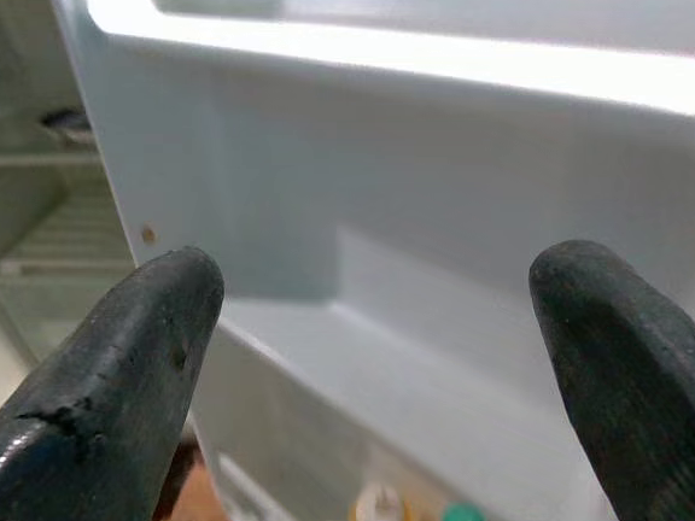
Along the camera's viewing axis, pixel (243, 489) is 502 millimetres out.
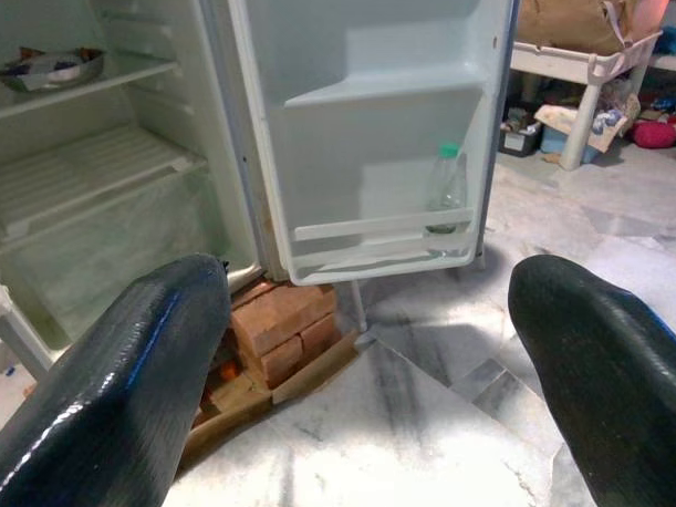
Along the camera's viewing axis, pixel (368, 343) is 1083 millimetres out.
